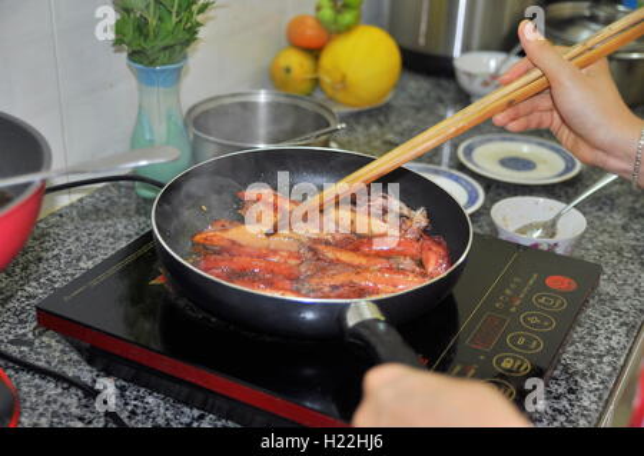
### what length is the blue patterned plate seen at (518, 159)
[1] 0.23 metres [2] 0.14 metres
2

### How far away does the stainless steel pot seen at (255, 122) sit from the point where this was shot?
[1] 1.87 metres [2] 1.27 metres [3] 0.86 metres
2

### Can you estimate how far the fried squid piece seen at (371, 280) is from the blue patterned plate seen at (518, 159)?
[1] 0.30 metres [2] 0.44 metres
2

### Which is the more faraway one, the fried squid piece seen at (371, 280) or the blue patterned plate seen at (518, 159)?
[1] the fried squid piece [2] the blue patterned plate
2

